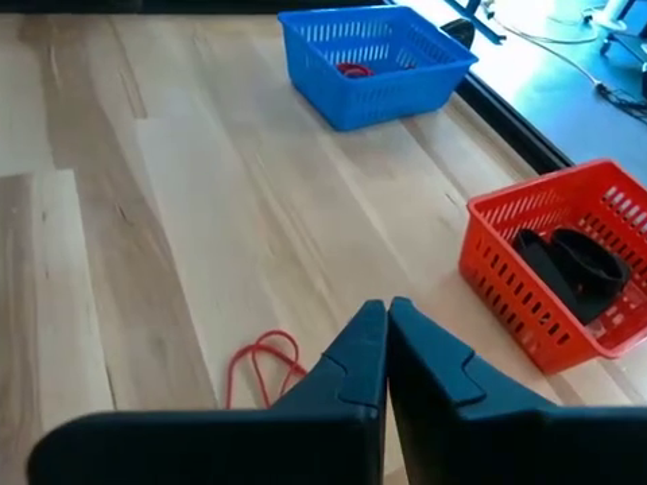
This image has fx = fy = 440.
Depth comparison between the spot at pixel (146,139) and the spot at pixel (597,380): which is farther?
The spot at pixel (146,139).

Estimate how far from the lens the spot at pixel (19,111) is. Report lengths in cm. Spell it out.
Thirty-three centimetres.

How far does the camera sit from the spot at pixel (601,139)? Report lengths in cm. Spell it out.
Two hundred eighteen centimetres.

